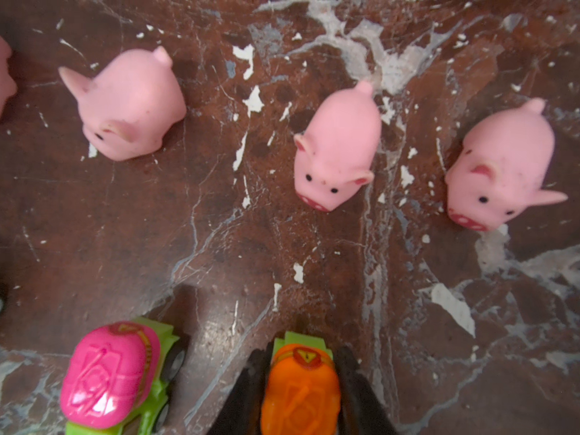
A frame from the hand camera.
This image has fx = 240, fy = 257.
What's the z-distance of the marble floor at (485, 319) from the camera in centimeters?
The distance from the camera to the marble floor at (485, 319) comes out to 11.1 cm.

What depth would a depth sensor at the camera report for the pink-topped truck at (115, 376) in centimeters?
Along the camera's viewing axis, the pink-topped truck at (115, 376) is 8.4 cm out.

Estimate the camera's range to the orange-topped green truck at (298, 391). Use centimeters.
The orange-topped green truck at (298, 391) lies at roughly 7.2 cm from the camera.

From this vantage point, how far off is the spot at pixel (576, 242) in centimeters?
The depth of the spot at pixel (576, 242) is 11.2 cm.

